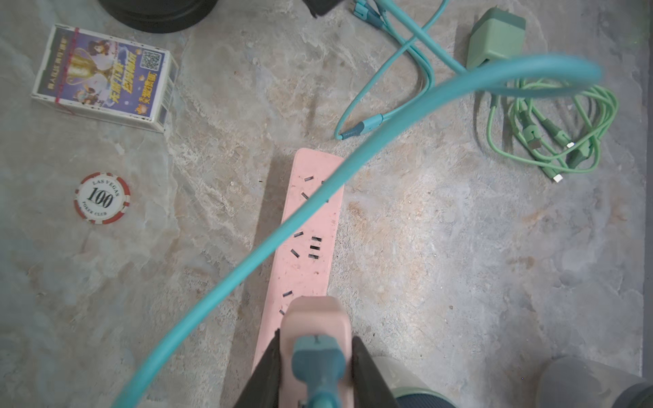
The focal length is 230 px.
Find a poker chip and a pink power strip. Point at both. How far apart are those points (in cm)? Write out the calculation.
Poker chip: at (103, 191), depth ≈ 18.2 cm
Pink power strip: at (304, 255), depth ≈ 17.1 cm
Offset in the image plane ≈ 16.8 cm
Depth offset = 18.2 − 17.1 = 1.1 cm
Distance = √(offset in the image plane² + depth offset²) = √(16.8² + 1.1²) = 16.8 cm
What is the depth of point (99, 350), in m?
0.170
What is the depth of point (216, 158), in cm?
19.7
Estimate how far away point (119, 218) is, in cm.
18.1
